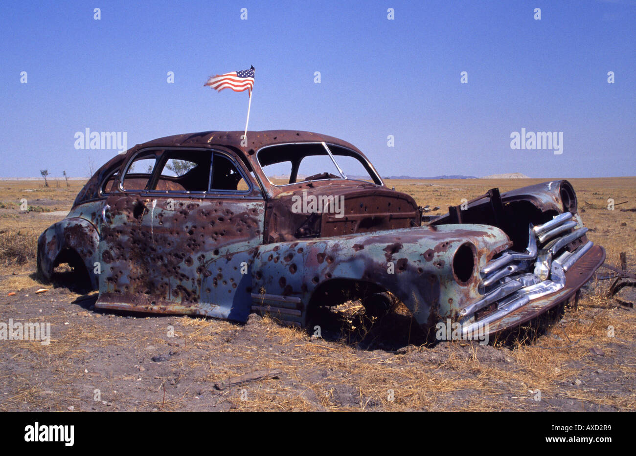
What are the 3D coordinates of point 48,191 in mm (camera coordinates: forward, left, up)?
(40312, 20946, 2854)

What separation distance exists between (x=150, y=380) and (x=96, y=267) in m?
2.39

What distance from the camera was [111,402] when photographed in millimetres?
2936

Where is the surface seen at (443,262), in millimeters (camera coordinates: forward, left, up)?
(3268, -794, -216)

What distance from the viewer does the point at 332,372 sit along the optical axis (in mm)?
3361

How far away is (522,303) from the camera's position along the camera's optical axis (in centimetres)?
351

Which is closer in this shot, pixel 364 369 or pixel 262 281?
pixel 364 369

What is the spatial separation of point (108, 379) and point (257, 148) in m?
2.37

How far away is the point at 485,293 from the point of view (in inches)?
137

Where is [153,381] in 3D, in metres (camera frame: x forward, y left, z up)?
(3.30, 1.05, -0.98)

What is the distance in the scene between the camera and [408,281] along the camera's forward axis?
3.38 meters

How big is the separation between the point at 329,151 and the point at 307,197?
1.08 meters

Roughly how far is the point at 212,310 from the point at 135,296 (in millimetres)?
896

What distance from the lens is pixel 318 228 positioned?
169 inches

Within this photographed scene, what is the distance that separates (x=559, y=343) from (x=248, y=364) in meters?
2.31

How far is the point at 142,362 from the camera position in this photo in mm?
3688

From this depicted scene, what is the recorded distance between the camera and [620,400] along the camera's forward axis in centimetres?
288

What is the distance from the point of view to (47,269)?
19.7ft

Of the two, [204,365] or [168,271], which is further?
[168,271]

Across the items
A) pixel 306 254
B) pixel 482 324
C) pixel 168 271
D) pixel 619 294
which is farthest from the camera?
pixel 619 294

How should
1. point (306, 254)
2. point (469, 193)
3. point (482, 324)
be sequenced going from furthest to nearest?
1. point (469, 193)
2. point (306, 254)
3. point (482, 324)

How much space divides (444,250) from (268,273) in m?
1.46

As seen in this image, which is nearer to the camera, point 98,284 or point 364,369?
point 364,369
